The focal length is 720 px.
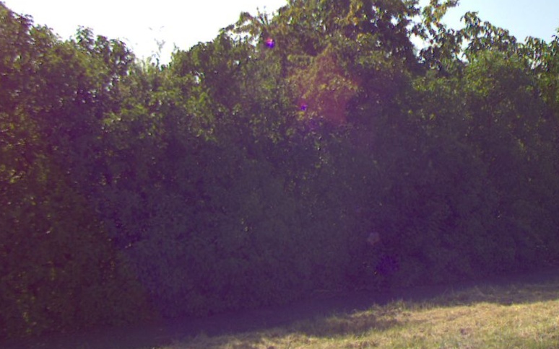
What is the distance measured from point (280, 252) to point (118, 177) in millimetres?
2639

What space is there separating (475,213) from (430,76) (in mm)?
3270

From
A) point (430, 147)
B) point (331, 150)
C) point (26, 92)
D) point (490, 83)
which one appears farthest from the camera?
point (490, 83)

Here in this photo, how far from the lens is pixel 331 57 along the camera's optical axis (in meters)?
13.6

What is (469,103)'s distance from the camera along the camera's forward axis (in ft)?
47.7

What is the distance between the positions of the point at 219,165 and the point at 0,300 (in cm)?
325

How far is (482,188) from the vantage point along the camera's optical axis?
1400cm

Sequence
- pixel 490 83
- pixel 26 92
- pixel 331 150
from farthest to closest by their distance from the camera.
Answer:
pixel 490 83 > pixel 331 150 > pixel 26 92

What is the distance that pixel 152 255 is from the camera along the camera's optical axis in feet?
30.1

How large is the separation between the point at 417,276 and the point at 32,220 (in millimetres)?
6512

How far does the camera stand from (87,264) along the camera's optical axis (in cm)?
905

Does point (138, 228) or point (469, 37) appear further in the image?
point (469, 37)

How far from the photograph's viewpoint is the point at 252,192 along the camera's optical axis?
10.3 metres

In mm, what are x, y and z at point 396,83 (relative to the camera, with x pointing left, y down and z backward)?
(-2110, -1571, -12704)

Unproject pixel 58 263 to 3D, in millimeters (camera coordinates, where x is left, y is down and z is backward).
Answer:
(2557, 999, -8625)

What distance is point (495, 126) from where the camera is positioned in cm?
1576

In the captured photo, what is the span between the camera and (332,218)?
11.9m

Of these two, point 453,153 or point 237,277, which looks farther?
point 453,153

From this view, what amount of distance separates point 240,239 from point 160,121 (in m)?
1.89

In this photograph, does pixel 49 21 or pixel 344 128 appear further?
pixel 344 128

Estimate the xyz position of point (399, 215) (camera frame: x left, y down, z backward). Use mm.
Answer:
(-2174, 728, -12822)

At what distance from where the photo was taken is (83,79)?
9.20 meters

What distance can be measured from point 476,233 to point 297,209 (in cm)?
347
